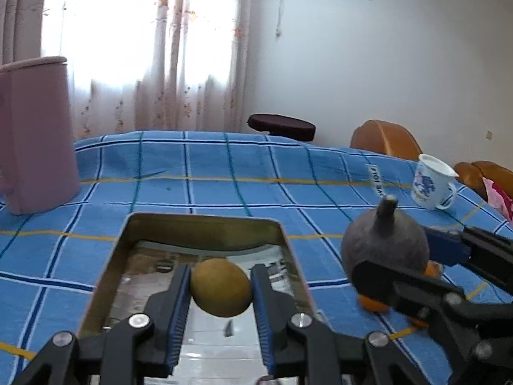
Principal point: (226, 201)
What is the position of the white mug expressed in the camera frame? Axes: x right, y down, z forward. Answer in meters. (0.436, -0.058, 0.386)
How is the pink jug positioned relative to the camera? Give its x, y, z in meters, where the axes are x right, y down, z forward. (-0.246, -0.118, 0.250)
